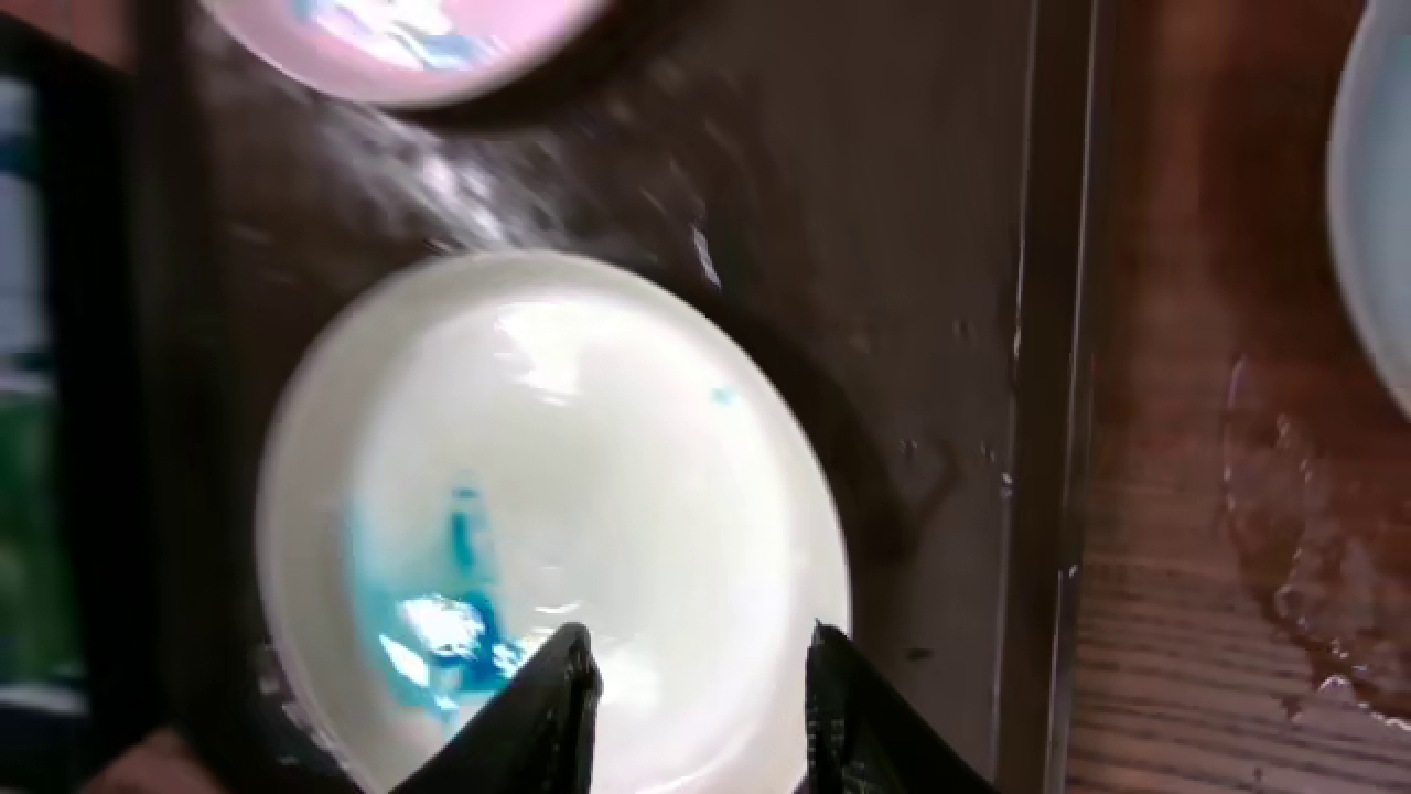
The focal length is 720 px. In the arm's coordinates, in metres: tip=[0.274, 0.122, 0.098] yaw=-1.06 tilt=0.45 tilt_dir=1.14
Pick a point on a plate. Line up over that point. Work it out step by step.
Plate: at (541, 453)
Spot straight below the gripper: (803, 498)
Error right in the picture ≈ -0.080 m
Error up in the picture ≈ 0.008 m
Picture right, in the arm's axes = (cos(yaw), sin(yaw)) = (cos(-1.06), sin(-1.06)) = (0.489, -0.872)
Picture up, in the arm's axes = (-sin(yaw), cos(yaw)) = (0.872, 0.489)
Move = error right × picture right + error up × picture up = -0.080 × (0.489, -0.872) + 0.008 × (0.872, 0.489) = (-0.032, 0.074) m
Target = tip + move = (0.274, 0.122) + (-0.032, 0.074) = (0.242, 0.196) m
Distance to move = √((-0.032)² + 0.074²) = 0.081 m
Lined up before the move (within 0.02 m)? 0.081 ≥ 0.02, so no
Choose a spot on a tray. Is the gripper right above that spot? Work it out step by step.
Tray: at (810, 155)
Spot straight below the gripper: (803, 498)
Error right in the picture ≈ 0.001 m
Error up in the picture ≈ 0.091 m
Picture right, in the arm's axes = (cos(yaw), sin(yaw)) = (cos(-1.06), sin(-1.06)) = (0.489, -0.872)
Picture up, in the arm's axes = (-sin(yaw), cos(yaw)) = (0.872, 0.489)
Move = error right × picture right + error up × picture up = 0.001 × (0.489, -0.872) + 0.091 × (0.872, 0.489) = (0.080, 0.044) m
Target = tip + move = (0.274, 0.122) + (0.080, 0.044) = (0.354, 0.166) m
Distance to move = √(0.080² + 0.044²) = 0.091 m
Lined up (within 0.02 m)? 0.091 ≥ 0.02, so no
